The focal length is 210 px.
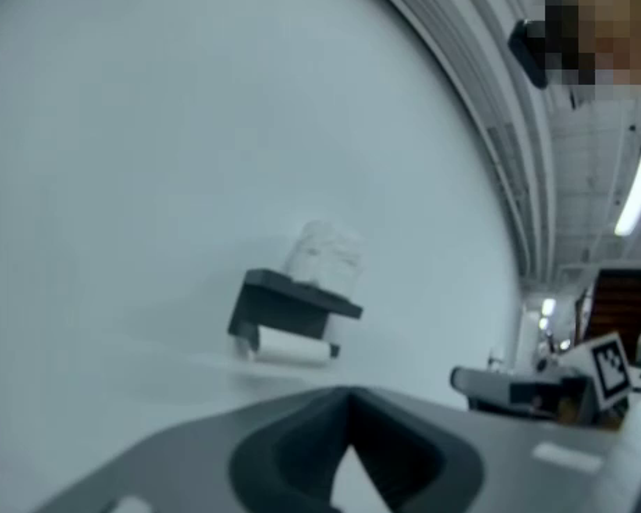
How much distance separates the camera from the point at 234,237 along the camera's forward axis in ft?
1.02

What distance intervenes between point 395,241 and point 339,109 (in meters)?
0.36

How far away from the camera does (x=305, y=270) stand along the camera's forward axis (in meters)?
0.28

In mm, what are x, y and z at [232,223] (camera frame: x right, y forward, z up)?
(-132, 311, 51)

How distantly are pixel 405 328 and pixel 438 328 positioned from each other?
9.09 inches

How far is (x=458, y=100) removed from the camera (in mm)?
1106

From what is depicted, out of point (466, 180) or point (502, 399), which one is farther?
point (466, 180)

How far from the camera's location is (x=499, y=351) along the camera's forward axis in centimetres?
127.1

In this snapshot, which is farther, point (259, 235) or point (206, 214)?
point (259, 235)

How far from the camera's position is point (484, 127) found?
41.35 inches

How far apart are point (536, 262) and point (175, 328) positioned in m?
3.69

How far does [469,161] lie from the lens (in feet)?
3.42

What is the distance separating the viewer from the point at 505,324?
157.7 centimetres

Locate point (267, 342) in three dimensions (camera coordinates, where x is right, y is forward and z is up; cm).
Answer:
(-6.1, 22.2, -9.5)

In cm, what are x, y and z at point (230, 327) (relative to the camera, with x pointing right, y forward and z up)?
(-13.4, 28.9, -10.1)

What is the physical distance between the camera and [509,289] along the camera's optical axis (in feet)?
5.67

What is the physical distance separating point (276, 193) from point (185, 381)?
12.60 inches

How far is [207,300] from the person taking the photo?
279 millimetres

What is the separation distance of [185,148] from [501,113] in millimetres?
1775

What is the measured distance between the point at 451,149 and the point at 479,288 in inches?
30.19

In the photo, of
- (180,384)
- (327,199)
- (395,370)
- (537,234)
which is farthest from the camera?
(537,234)

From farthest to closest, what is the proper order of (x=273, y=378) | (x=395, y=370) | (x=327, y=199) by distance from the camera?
(x=395, y=370), (x=327, y=199), (x=273, y=378)
